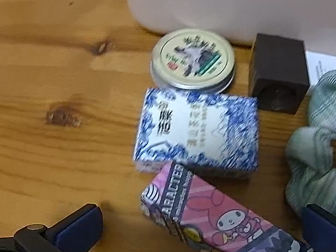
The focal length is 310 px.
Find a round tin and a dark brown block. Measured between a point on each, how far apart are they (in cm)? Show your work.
Round tin: pixel (191, 60), depth ~ 18.9 cm
Dark brown block: pixel (280, 73), depth ~ 17.4 cm
Gap across the image ~ 5.3 cm
Depth gap = 18.9 - 17.4 = 1.5 cm
Straight-line distance = sqrt(gap across the image**2 + depth gap**2) = sqrt(5.3**2 + 1.5**2) = 5.5 cm
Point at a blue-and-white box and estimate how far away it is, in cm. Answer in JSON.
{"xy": [198, 131], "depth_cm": 16.1}
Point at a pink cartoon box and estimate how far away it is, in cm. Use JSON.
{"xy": [228, 226], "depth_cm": 13.4}
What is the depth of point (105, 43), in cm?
22.3
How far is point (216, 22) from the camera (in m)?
0.200
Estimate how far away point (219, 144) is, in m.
0.158
